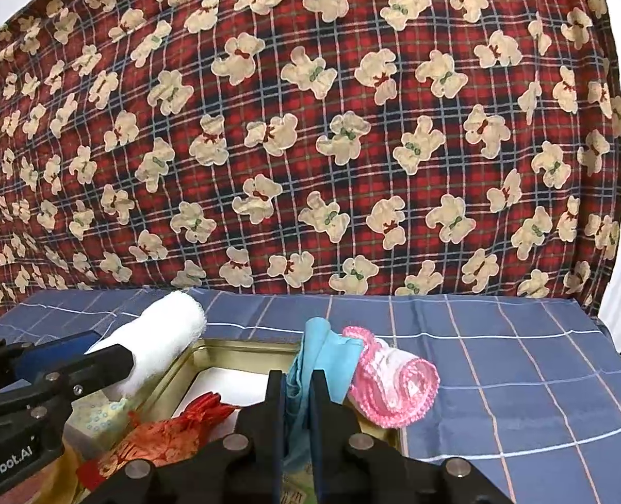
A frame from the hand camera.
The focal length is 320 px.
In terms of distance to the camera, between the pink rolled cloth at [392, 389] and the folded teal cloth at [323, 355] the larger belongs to the pink rolled cloth.
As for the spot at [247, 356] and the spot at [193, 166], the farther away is the spot at [193, 166].
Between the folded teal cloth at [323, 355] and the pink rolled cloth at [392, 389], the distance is 7.5 cm.
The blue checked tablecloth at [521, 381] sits 27.0 cm from the camera.
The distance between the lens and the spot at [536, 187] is 38.7 cm.
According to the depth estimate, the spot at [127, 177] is 43.8 cm from the camera.
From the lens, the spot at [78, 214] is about 47.5 cm away.
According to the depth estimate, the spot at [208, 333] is 39.5 cm from the camera.
